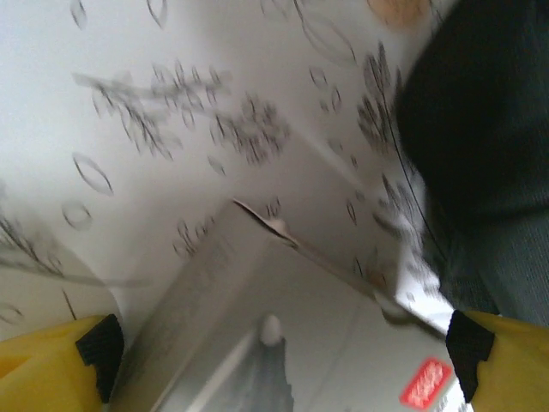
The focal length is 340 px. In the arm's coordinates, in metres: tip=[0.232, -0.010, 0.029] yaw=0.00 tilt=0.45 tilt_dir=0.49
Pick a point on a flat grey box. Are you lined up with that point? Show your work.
Flat grey box: at (197, 309)
Spot straight below the gripper: (283, 328)
Error right in the picture: about -0.024 m
Error up in the picture: about 0.015 m
Picture right, in the arm's axes = (cos(yaw), sin(yaw)) = (cos(0.00), sin(0.00)) = (1.000, 0.000)
Picture up, in the arm's axes = (-sin(yaw), cos(yaw)) = (0.000, 1.000)
Move = error right * picture right + error up * picture up = -0.024 * (1.000, 0.000) + 0.015 * (0.000, 1.000) = (-0.024, 0.015) m
New position = tip + move = (0.232, -0.010) + (-0.024, 0.015) = (0.208, 0.005) m
Length of the move = sqrt((-0.024)^2 + 0.015^2) = 0.028 m
Lined up (within 0.02 m)? 0.028 >= 0.02, so no
